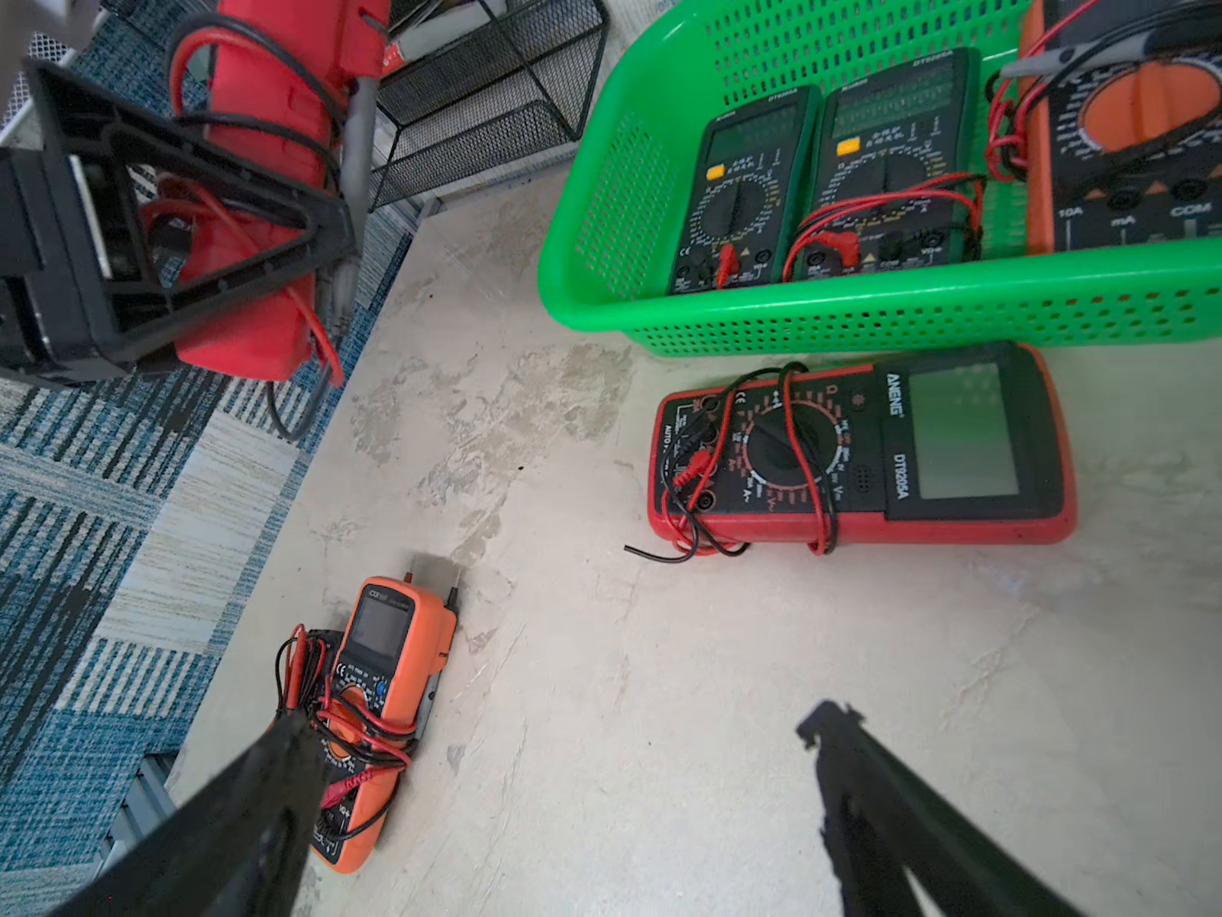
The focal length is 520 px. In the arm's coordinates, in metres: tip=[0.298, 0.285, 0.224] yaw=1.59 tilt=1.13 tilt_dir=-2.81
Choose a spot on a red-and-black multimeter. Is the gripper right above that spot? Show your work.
Red-and-black multimeter: at (935, 434)
Spot straight below the gripper: (806, 791)
Offset right in the picture ~ 0.095 m
Offset up in the picture ~ 0.129 m
Picture right, in the arm's axes = (cos(yaw), sin(yaw)) = (cos(1.59), sin(1.59)) = (-0.019, 1.000)
Picture up, in the arm's axes = (-sin(yaw), cos(yaw)) = (-1.000, -0.019)
Move = offset right * picture right + offset up * picture up = 0.095 * (-0.019, 1.000) + 0.129 * (-1.000, -0.019) = (-0.131, 0.093) m
Target = tip + move = (0.298, 0.285) + (-0.131, 0.093) = (0.167, 0.378) m
Distance to move = sqrt((-0.131)**2 + 0.093**2) = 0.161 m
Lined up (within 0.02 m)? 0.161 >= 0.02, so no
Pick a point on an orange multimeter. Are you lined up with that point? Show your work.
Orange multimeter: at (381, 682)
Spot straight below the gripper: (806, 791)
Offset right in the picture ~ -0.260 m
Offset up in the picture ~ 0.061 m
Picture right, in the arm's axes = (cos(yaw), sin(yaw)) = (cos(1.59), sin(1.59)) = (-0.019, 1.000)
Picture up, in the arm's axes = (-sin(yaw), cos(yaw)) = (-1.000, -0.019)
Move = offset right * picture right + offset up * picture up = -0.260 * (-0.019, 1.000) + 0.061 * (-1.000, -0.019) = (-0.056, -0.261) m
Target = tip + move = (0.298, 0.285) + (-0.056, -0.261) = (0.242, 0.024) m
Distance to move = sqrt((-0.056)**2 + (-0.261)**2) = 0.267 m
Lined up (within 0.02 m)? 0.267 >= 0.02, so no
